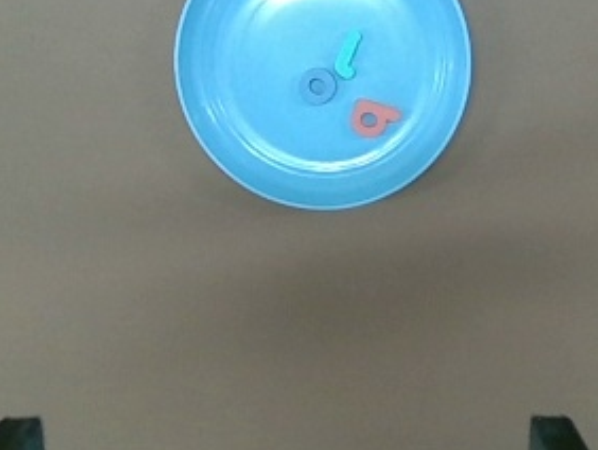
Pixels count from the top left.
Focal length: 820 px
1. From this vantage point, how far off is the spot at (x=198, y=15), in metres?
approximately 0.543 metres
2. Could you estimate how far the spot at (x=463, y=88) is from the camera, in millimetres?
approximately 534 millimetres
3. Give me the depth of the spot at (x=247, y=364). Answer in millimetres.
approximately 629 millimetres
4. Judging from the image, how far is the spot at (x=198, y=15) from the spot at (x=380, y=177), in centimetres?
approximately 16.4 centimetres
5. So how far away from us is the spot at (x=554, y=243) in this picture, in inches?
approximately 22.9 inches
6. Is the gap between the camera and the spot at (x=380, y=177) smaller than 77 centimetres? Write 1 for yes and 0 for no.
1
